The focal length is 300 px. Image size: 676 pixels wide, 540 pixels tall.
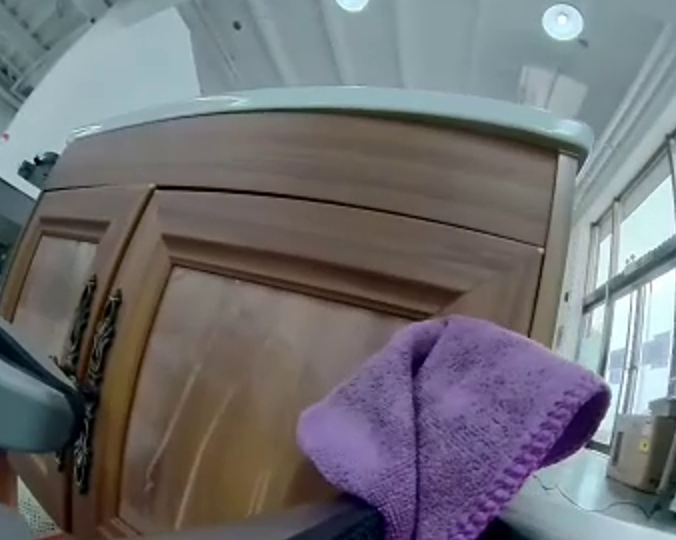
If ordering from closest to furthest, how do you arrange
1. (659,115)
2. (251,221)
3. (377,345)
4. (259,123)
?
(377,345), (251,221), (259,123), (659,115)

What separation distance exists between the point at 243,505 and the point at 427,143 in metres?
0.23

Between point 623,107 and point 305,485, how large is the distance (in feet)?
17.88

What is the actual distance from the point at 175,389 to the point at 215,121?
0.655ft

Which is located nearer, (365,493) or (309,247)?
(365,493)

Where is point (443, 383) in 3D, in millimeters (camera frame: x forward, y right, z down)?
(93, 35, 38)

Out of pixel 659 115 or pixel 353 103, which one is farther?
pixel 659 115

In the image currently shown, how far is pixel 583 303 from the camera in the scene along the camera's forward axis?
4005 millimetres

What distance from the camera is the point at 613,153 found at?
3544 mm

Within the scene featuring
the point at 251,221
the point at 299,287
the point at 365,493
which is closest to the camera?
the point at 365,493

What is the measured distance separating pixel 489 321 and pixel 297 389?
9.9 centimetres

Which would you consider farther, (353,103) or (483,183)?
(353,103)

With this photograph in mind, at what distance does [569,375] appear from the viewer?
0.06m

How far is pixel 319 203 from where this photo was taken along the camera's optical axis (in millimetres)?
181

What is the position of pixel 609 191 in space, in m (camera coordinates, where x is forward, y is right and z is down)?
(3.821, 4.322, -1.618)

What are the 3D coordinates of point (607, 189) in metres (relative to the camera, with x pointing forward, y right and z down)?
(3.812, 4.260, -1.638)

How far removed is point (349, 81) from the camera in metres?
5.08

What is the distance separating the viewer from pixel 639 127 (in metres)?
2.92

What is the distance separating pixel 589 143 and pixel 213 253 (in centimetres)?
23.6

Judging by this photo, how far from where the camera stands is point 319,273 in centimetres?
16.3

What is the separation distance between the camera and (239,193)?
0.20 m

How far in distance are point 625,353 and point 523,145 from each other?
4.22 m

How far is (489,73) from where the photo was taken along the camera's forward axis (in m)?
4.08
